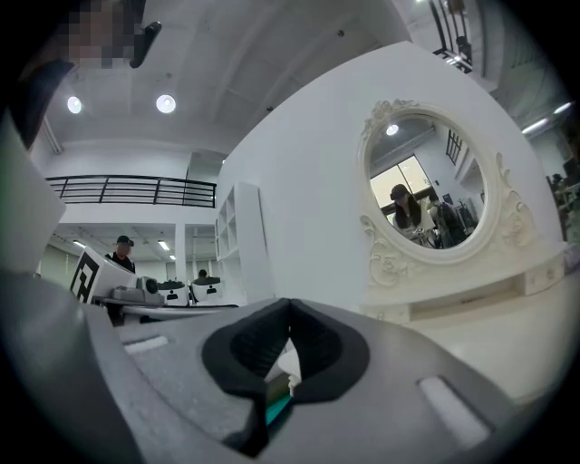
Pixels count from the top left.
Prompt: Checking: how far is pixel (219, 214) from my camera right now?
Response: 1.64 meters

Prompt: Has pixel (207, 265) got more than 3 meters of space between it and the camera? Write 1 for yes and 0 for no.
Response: 1

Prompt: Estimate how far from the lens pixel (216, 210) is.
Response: 3.19 meters

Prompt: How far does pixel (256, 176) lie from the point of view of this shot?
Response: 1.45 meters

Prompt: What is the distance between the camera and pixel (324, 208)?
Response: 0.75 meters

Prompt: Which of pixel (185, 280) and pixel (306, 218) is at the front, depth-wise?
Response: Pixel (306, 218)

